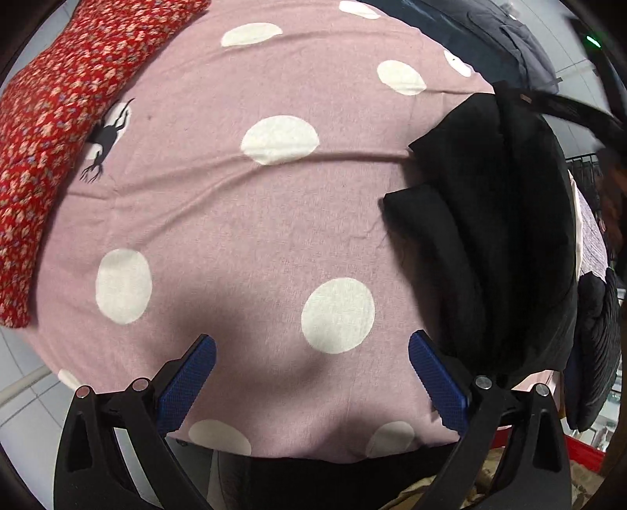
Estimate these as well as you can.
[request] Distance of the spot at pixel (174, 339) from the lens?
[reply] ~17.6 cm
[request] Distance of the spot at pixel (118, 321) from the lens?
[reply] ~16.3 cm
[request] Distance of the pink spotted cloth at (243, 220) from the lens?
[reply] ~19.0 cm
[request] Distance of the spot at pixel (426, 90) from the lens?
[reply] ~23.0 cm
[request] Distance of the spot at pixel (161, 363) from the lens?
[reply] ~17.2 cm
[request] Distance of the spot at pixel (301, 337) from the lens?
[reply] ~20.0 cm
